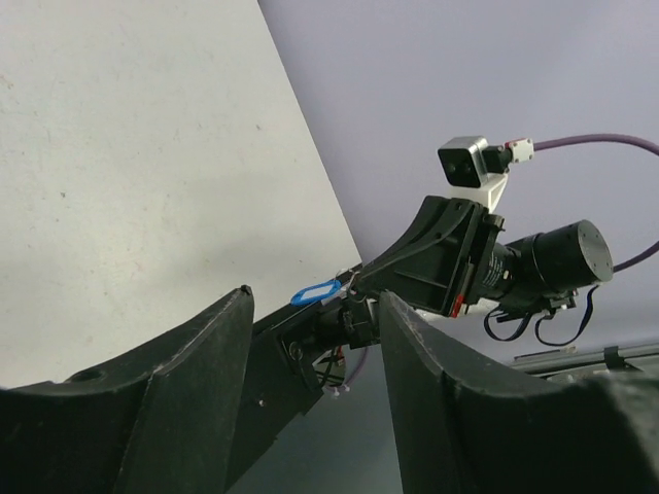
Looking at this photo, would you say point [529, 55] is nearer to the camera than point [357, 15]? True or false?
true
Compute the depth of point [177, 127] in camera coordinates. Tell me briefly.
The camera depth at point [177, 127] is 58.8 centimeters.
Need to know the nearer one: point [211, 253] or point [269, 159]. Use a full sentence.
From the camera's viewpoint, the closer of point [211, 253] and point [269, 159] is point [211, 253].
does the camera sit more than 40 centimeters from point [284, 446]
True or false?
true
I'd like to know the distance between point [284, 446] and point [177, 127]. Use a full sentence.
The vector from point [284, 446] to point [177, 127] has a length of 48.5 centimeters.
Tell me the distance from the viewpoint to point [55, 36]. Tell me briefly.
From the lens, point [55, 36] is about 47.4 centimeters away.
